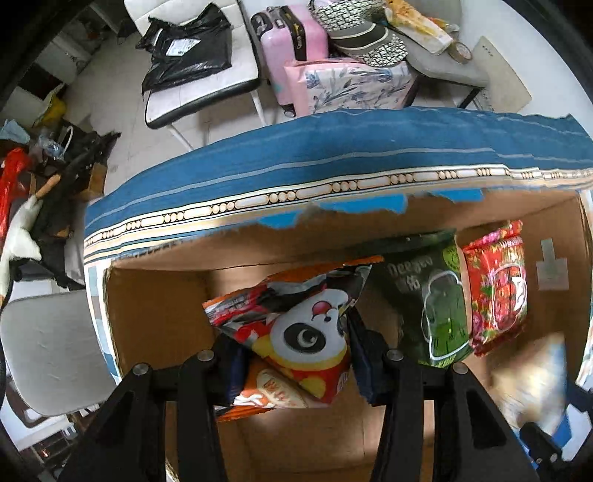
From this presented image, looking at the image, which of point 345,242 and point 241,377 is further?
point 345,242

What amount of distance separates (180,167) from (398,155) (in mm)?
214

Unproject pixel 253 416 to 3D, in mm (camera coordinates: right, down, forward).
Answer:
(-43, 158, 174)

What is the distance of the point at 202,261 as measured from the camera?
0.410 feet

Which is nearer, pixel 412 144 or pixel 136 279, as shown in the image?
pixel 136 279

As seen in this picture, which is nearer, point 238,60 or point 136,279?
point 136,279

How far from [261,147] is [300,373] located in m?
0.191

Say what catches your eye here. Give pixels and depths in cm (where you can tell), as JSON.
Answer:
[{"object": "pink suitcase", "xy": [292, 44]}, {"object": "orange panda snack bag", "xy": [296, 326], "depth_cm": 7.9}, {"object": "floral pack", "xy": [348, 85], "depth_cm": 66.4}, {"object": "black bag", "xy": [185, 48]}, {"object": "green bag", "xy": [437, 296], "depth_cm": 13.0}]

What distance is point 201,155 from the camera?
0.201 m

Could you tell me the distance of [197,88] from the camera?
54.7 cm

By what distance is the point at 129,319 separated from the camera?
9.4cm

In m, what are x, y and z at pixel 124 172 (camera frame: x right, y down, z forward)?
(-1.056, -0.481, 1.025)

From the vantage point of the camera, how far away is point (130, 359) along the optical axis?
0.285ft

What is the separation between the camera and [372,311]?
0.576 ft

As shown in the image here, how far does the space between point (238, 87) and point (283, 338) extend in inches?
29.30

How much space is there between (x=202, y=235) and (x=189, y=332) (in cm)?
10.6

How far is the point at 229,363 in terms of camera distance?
7.4cm

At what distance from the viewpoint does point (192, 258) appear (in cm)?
11.0
